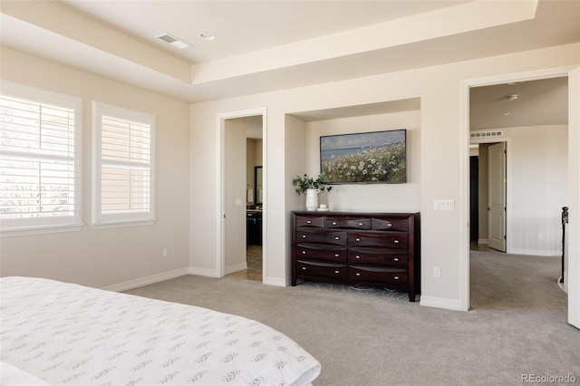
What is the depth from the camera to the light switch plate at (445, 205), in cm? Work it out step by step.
Edge pixels: (433, 204), (454, 204)
Physical size across the view ≈ 22.7 cm
Size in the image = 454 - 433 = 21 px
Focal length ≈ 350 px
Depth = focal length * physical size / size in the image = 350 * 22.7 / 21 = 378.3 cm
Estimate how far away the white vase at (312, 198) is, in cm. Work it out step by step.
Edge pixels: (312, 188), (312, 210)
Physical size across the view ≈ 31.0 cm
Size in the image = 210 - 188 = 22 px
Depth = focal length * physical size / size in the image = 350 * 31.0 / 22 = 493.2 cm
